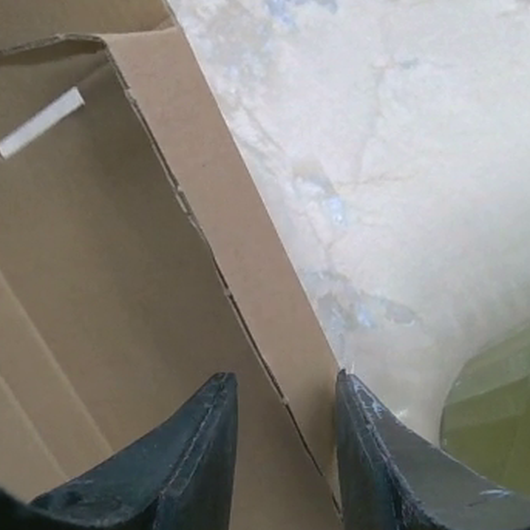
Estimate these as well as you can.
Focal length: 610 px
Prompt: Euclidean distance, fingertips → the cardboard at 0,326? Don't use digits.
Response: Five inches

Prompt: How far am I from the olive-green plastic bin at 515,422, measured at the fingertips? Don't use digits.
Response: Six inches

